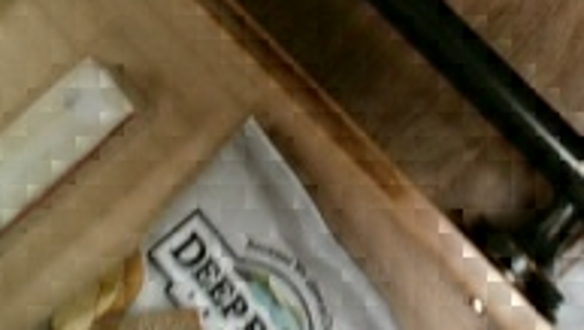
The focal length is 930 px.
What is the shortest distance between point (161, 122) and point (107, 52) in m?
0.040

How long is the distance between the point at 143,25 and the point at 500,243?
19.2cm

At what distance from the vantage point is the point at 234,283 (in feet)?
1.263

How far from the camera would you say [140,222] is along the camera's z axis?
420mm

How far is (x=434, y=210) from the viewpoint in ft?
1.055

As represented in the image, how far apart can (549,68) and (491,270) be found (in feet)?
0.435

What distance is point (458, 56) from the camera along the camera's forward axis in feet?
1.141

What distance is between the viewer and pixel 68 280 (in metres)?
0.425

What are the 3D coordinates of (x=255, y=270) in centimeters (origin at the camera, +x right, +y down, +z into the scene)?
(-1.4, 4.3, 38.6)

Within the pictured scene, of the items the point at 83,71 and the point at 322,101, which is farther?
the point at 83,71

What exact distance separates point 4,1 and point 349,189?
0.580 feet

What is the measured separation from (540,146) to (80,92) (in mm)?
187

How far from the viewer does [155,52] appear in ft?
1.388

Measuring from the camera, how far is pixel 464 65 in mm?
347

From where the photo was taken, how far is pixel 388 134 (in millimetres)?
422

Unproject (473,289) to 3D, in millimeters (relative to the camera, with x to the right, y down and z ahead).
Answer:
(62, 42, 316)

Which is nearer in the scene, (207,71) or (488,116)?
(488,116)

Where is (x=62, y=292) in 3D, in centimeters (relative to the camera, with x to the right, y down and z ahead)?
(-9.8, 5.4, 42.5)

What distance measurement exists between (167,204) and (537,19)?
0.184 m

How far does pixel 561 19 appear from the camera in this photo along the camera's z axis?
410 mm

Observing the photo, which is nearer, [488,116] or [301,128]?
[488,116]
